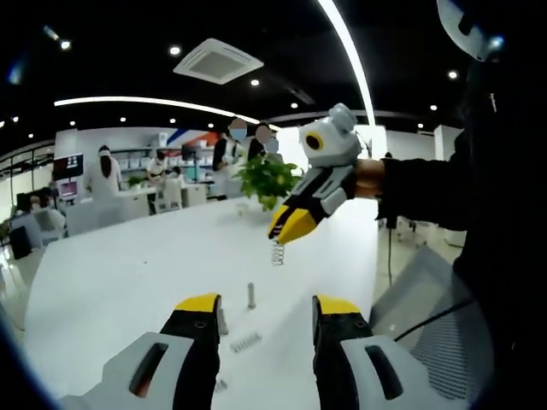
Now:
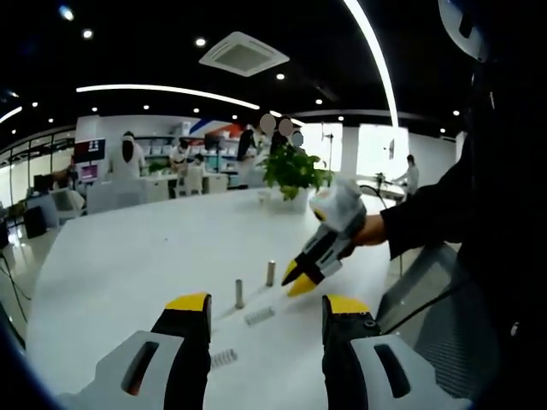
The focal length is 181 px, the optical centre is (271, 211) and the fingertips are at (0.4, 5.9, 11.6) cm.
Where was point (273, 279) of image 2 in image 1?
[254, 300]
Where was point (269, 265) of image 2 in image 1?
[250, 285]
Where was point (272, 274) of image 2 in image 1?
[253, 295]
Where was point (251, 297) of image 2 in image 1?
[235, 322]
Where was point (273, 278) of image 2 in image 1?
[254, 299]
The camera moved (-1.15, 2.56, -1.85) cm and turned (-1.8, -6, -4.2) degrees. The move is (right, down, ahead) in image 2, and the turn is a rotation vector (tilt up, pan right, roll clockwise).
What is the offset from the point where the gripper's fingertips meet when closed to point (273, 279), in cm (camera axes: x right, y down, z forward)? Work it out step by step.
In image 1: (254, 300)
Lens distortion: too large to triangulate
Depth ≈ 35.8 cm
Right of the camera ≈ 0.3 cm
Down from the camera ≈ 14.2 cm
From the fingertips = (right, down, depth) − fingertips = (0.3, 14.2, 35.8) − (0.4, 5.9, 11.6) = (-0.1, 8.3, 24.2) cm
Is that point where the fingertips would close? no
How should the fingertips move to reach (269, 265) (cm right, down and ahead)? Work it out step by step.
In image 1: (250, 285)
Lens distortion: too large to triangulate
Depth ≈ 34.5 cm
Right of the camera ≈ -0.4 cm
Down from the camera ≈ 10.6 cm
From the fingertips = (right, down, depth) − fingertips = (-0.4, 10.6, 34.5) − (0.4, 5.9, 11.6) = (-0.8, 4.7, 22.9) cm
Is that point where the fingertips would close? no
